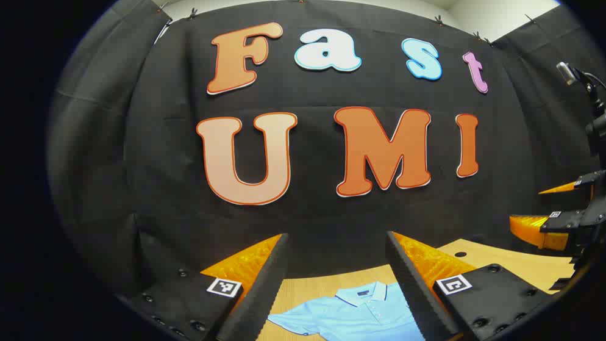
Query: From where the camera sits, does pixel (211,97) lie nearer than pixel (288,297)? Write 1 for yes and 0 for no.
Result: 0
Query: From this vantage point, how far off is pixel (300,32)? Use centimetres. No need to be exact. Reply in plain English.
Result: 58 centimeters, roughly.
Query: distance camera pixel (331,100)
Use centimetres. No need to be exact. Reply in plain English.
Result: Looks like 61 centimeters.
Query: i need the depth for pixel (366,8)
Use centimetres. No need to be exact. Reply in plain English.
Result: Looks like 55 centimeters.
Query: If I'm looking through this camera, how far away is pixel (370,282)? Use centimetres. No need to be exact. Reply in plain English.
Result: That's 59 centimeters.
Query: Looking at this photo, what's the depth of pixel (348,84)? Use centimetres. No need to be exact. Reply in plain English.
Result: Depth: 60 centimeters.
